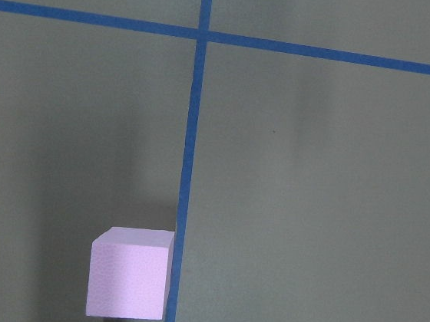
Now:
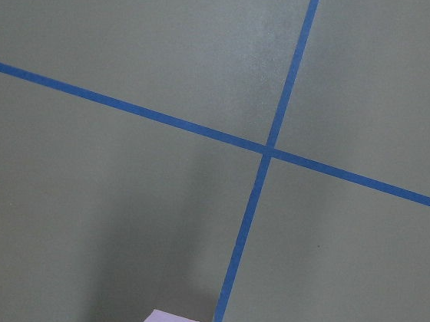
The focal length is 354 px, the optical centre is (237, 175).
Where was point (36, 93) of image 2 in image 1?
out of view
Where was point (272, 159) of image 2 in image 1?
[208, 43]
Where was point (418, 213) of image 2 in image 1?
[374, 78]
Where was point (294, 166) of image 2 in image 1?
[234, 48]
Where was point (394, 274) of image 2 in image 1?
[355, 146]
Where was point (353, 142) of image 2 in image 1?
[296, 8]
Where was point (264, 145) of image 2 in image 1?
[196, 28]
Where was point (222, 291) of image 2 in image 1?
[180, 196]
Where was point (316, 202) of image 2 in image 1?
[265, 84]
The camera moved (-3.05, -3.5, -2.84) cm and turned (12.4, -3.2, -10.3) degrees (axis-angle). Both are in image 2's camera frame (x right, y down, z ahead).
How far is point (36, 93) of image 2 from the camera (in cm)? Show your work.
Match in image 1: out of view, so can't triangulate
Estimated depth ≈ 38.6 cm
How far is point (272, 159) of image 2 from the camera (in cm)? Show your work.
Match in image 1: (208, 43)
Lens distortion: small
Without the rotation = (208, 43) rotated by (-12.4, 3.2, 10.3) degrees = (245, 124)
Disparity in y = 124 − 159 = -35 px
Pixels from centre = 124 − 175 = -51 px
Depth = (focal length × move down − pixels from centre × move ahead) / disparity = (354 × (-3.5) − (-51) × (-2.84)) / (-35) = (-1239 − 144.84) / (-35) = -1383.84 / (-35) = 39.5 cm
